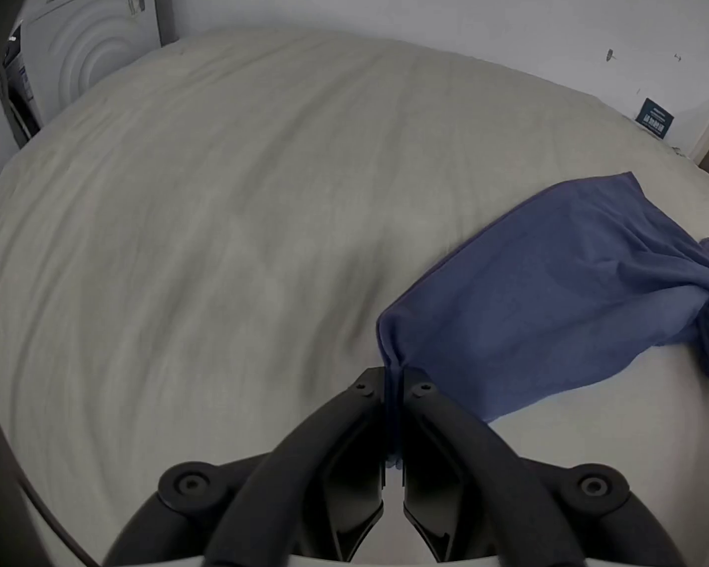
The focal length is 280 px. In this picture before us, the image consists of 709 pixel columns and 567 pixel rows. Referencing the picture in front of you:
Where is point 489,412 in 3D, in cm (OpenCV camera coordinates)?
(7.1, 7.4, 13.5)

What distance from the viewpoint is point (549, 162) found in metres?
0.256

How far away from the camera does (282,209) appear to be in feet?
0.654

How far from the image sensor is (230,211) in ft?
0.646

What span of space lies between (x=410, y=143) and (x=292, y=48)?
0.448 m

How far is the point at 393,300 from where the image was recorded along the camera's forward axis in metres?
0.168

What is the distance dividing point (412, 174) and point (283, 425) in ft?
0.684

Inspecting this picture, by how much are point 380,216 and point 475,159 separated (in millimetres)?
132

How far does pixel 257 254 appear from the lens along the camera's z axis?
180 mm

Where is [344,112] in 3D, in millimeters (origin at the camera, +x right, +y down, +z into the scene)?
(-16, -190, 277)

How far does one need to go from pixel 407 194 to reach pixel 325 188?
6.5cm

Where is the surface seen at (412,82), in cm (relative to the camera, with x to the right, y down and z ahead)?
(8.2, -30.8, 35.1)

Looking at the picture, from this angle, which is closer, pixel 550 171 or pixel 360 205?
pixel 360 205

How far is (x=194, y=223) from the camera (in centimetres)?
19.1

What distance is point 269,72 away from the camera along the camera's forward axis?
353mm

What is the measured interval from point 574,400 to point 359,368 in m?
0.138

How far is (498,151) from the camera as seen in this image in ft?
0.838

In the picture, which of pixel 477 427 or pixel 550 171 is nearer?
pixel 477 427

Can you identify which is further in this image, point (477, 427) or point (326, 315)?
point (326, 315)

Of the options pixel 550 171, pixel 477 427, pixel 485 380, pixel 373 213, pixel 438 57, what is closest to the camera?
pixel 477 427

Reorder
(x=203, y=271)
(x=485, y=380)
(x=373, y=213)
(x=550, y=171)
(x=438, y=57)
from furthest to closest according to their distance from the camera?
1. (x=438, y=57)
2. (x=550, y=171)
3. (x=373, y=213)
4. (x=203, y=271)
5. (x=485, y=380)

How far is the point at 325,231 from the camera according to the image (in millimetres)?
191

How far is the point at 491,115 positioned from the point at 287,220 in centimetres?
32.0
